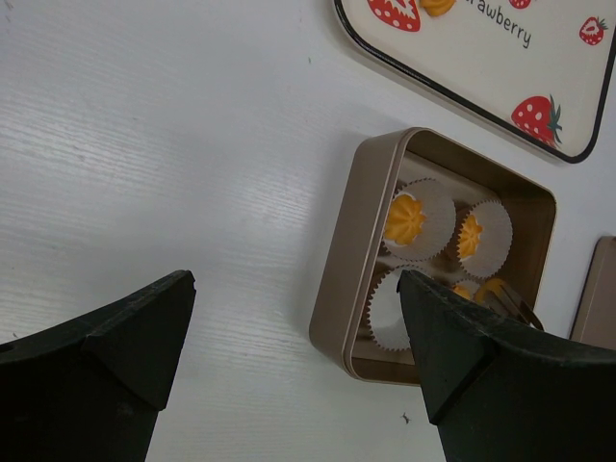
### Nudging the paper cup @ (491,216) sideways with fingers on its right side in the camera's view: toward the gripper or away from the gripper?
toward the gripper

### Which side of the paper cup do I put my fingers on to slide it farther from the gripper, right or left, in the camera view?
left

